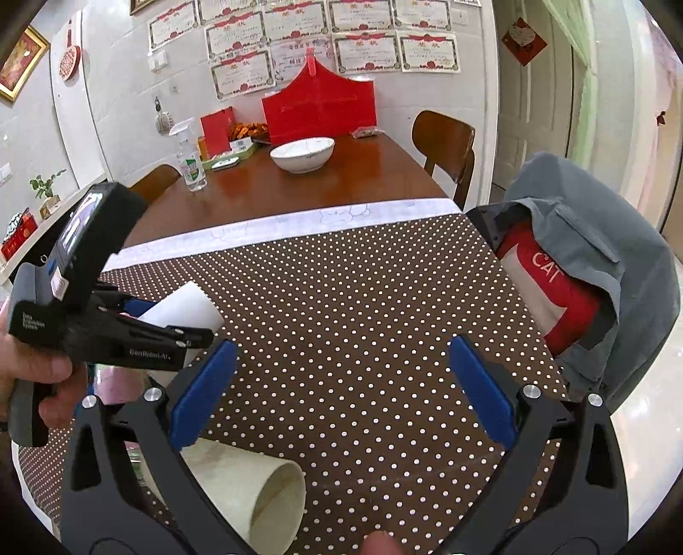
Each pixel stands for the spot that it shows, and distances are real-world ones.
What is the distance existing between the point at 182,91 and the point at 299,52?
1.887 ft

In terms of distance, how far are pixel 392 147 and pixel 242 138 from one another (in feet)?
2.070

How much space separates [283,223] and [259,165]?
0.423 meters

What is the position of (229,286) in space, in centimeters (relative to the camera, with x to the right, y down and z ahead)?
(-15.2, 3.0, 32.8)

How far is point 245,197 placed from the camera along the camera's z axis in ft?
1.813

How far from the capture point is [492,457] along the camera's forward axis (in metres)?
0.137

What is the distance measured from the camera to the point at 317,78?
76.0 centimetres

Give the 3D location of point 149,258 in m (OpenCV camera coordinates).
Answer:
(-0.384, -0.010, 0.419)

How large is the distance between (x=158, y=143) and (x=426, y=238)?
4.512 ft

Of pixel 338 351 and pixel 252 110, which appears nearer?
pixel 338 351

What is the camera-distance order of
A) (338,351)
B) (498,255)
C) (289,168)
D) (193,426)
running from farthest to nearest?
1. (289,168)
2. (498,255)
3. (338,351)
4. (193,426)

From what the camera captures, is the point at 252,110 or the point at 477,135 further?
the point at 477,135

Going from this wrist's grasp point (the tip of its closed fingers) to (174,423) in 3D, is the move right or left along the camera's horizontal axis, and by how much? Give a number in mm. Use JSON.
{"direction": "left", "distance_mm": 52}

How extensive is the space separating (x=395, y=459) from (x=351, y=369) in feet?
0.299

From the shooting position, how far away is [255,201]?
527mm

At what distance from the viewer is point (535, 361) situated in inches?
7.41

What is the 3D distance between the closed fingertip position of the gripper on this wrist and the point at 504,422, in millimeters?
86

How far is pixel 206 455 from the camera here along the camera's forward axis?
4.39 inches

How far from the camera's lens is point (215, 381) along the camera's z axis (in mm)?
87

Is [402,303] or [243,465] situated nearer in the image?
[243,465]

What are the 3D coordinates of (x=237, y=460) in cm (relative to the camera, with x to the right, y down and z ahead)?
(-6.1, 11.4, 11.1)

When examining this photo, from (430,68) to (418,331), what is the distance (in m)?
1.189

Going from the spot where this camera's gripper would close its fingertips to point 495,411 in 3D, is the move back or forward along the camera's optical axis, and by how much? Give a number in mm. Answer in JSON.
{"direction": "back", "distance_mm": 64}

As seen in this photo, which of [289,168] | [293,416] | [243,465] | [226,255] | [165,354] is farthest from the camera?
[289,168]

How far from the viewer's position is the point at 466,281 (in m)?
0.283

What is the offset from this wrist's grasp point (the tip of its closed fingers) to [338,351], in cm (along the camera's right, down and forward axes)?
(-0.5, 4.6, 10.9)

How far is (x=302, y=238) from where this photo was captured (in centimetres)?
39.4
